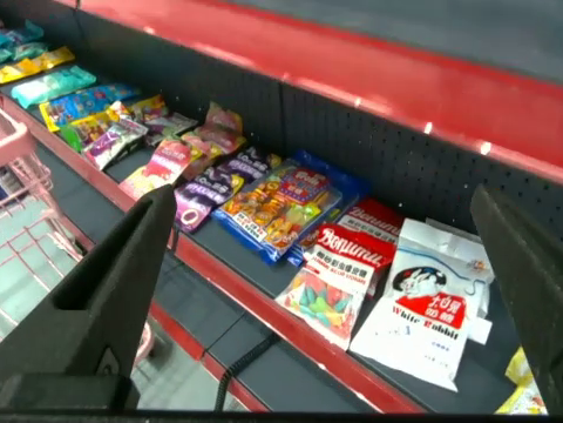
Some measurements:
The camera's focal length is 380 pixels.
[request] From where the camera sits, does the point at (325,188) lie nearer than the point at (229,47)?
[reply] No
[request] From this vantage point, how far off is the point at (454,58)? I need it in cm.
[reply] Around 20.3 cm.
[request] Quick one: depth of the point at (127,41)? I need it in cm.
[reply] Its depth is about 104.8 cm.
[request] Estimate the real-world distance between the point at (259,58) and the point at (325,188). I need it in cm.
[reply] roughly 44.1 cm
[request] How far is the point at (448,55) from me, looking through this camera? I need it in cm.
[reply] Maybe 20.5 cm.
[request] Checking: how far is the point at (454,58) from the point at (229,47)? I need it in cm.
[reply] Estimated: 17.0 cm.
